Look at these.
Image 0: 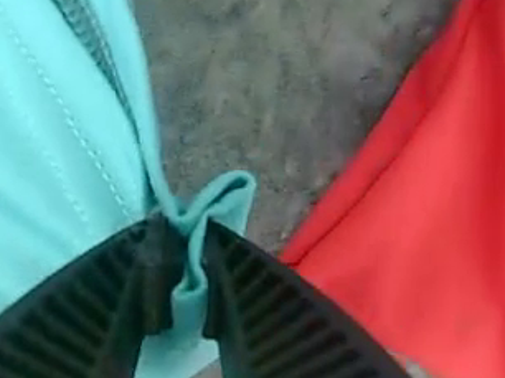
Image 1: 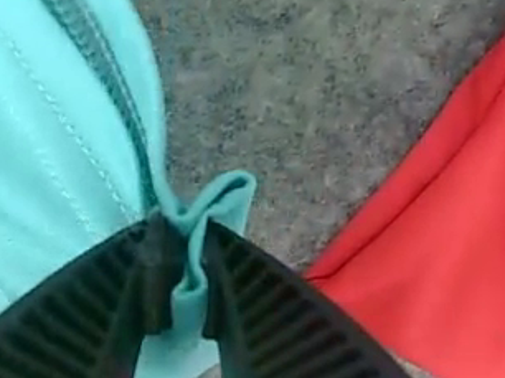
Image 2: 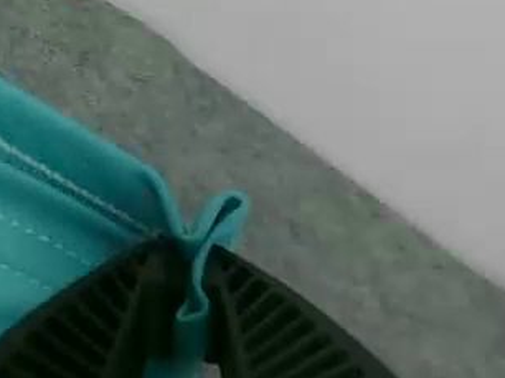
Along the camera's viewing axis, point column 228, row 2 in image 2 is 0.453 metres out.
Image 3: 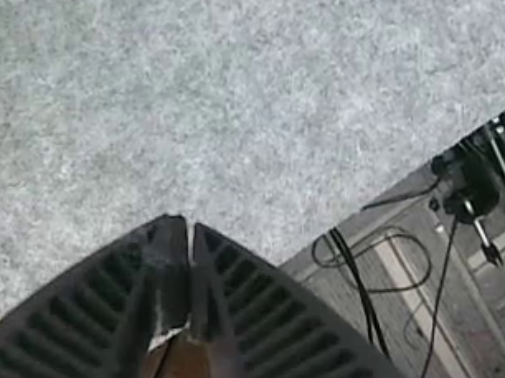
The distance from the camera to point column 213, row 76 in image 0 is 0.245 metres.
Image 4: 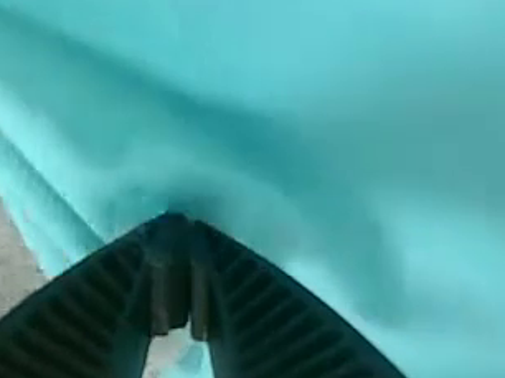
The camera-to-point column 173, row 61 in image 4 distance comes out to 0.127 metres.
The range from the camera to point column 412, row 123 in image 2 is 0.505 metres.
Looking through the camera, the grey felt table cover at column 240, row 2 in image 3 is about 0.256 metres away.
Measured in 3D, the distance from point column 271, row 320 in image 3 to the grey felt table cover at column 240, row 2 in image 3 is 0.173 metres.
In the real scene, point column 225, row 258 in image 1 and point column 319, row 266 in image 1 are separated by 0.143 metres, point to point.
